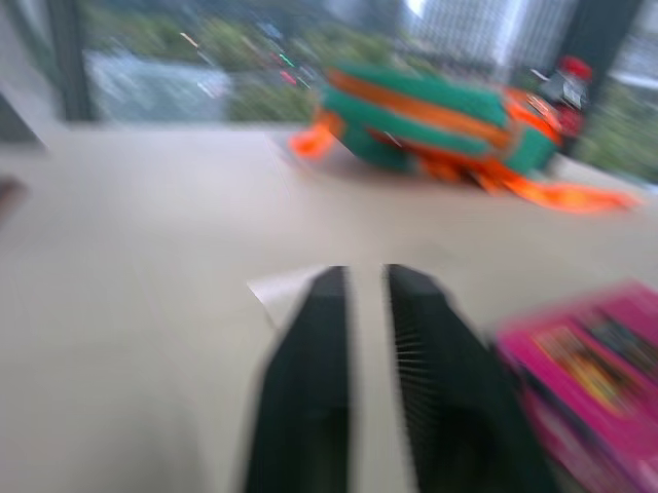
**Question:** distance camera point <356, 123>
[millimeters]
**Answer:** 433 millimeters

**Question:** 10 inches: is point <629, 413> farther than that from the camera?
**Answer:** No

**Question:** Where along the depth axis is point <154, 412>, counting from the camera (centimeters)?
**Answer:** 15.7 centimeters

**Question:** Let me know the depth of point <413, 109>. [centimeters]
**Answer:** 39.6 centimeters

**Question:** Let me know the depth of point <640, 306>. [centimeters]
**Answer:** 23.3 centimeters

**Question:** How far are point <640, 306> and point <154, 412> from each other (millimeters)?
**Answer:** 263 millimeters

